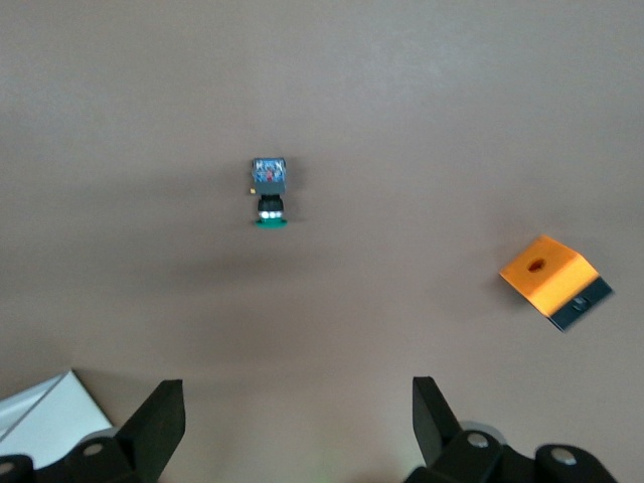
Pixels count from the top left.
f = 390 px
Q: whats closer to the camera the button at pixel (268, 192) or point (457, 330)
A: The button at pixel (268, 192), by the look of it.
